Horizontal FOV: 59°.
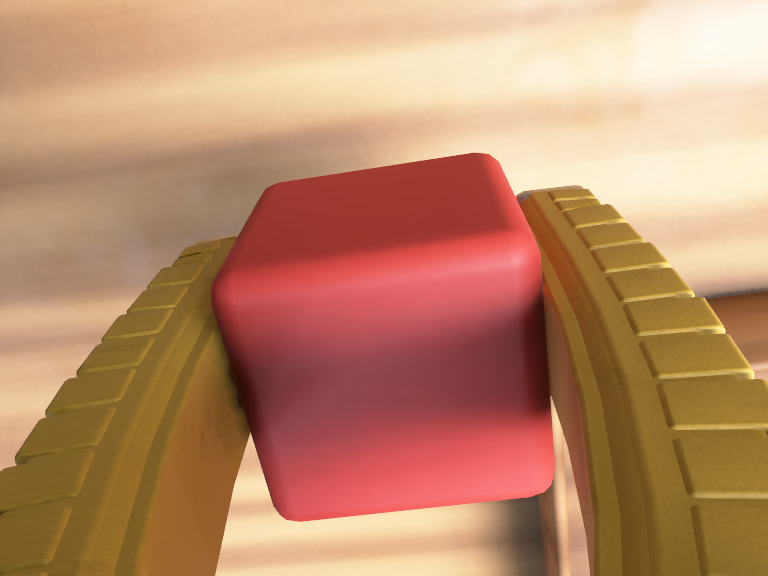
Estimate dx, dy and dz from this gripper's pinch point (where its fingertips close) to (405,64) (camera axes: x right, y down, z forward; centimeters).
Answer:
(0.6, -7.2, 6.5)

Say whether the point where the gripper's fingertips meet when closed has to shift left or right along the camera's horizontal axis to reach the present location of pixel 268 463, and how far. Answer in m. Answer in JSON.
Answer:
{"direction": "left", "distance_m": 0.025}

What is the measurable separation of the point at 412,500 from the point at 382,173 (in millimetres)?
73

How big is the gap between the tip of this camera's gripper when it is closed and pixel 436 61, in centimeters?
9.9

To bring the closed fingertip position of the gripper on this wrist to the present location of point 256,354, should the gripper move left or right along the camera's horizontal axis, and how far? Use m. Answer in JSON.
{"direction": "left", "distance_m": 0.025}

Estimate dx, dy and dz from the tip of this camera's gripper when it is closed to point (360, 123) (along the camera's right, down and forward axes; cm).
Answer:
(-1.0, -5.4, 7.5)

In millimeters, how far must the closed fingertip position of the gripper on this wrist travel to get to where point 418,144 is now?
91

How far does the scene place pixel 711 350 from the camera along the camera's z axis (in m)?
0.091

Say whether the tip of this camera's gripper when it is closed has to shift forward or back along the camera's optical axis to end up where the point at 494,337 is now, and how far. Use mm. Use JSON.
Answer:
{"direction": "back", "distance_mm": 47}

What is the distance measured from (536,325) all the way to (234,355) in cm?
5.5

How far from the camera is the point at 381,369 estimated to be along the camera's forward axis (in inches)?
4.91

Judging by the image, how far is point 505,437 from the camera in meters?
0.131

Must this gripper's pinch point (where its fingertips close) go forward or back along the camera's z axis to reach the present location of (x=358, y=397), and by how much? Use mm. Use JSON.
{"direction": "back", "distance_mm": 41}

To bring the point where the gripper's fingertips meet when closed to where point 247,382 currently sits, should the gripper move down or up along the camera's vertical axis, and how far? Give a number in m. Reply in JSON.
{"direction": "down", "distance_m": 0.022}

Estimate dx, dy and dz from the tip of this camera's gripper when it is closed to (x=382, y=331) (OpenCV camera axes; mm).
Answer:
(-2, 12, -47)

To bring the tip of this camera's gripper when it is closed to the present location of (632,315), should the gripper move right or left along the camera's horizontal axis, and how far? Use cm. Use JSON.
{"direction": "right", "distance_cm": 3.5}

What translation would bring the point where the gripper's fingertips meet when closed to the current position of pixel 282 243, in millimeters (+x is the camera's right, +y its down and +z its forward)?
(-21, -4, -40)

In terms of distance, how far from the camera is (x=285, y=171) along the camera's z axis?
0.825ft

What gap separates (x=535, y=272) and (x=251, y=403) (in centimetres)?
5.8

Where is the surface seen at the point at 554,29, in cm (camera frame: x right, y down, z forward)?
(5.7, -8.6, 22.8)
